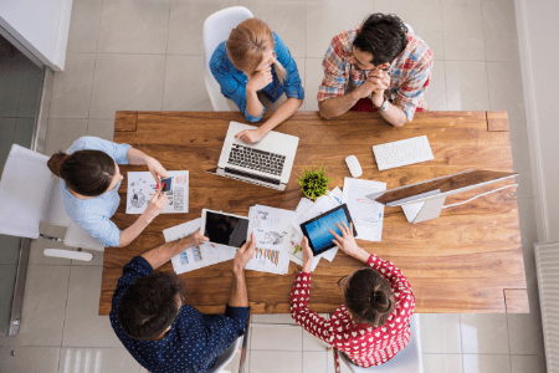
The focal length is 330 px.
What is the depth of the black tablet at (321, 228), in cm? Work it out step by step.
Opposite edges: (303, 235), (349, 213)
Physical size ≈ 24.8 cm
Apparent size = √((349 − 303)² + (235 − 213)²) = 51 px
Depth = focal length × physical size / apparent size = 330 × 24.8 / 51 = 160.5 cm
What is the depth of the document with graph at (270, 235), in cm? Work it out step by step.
Opposite edges: (272, 207), (264, 272)
Physical size ≈ 31.8 cm
Apparent size = √((272 − 264)² + (272 − 207)²) = 65 px
Depth = focal length × physical size / apparent size = 330 × 31.8 / 65 = 161.4 cm
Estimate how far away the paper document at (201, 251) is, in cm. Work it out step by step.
Opposite edges: (172, 267), (236, 249)
Physical size ≈ 32.2 cm
Apparent size = √((236 − 172)² + (267 − 249)²) = 66 px
Depth = focal length × physical size / apparent size = 330 × 32.2 / 66 = 161.0 cm
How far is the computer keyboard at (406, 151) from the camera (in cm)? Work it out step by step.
Opposite edges: (374, 158), (430, 146)
Physical size ≈ 28.8 cm
Apparent size = √((430 − 374)² + (158 − 146)²) = 57 px
Depth = focal length × physical size / apparent size = 330 × 28.8 / 57 = 166.7 cm
